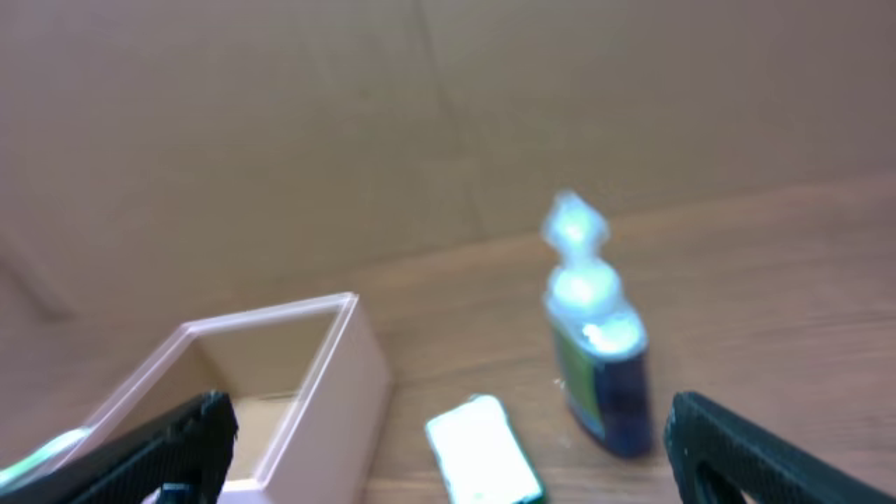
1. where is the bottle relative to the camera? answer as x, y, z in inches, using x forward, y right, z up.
(10.7, 3.6, -1.7)
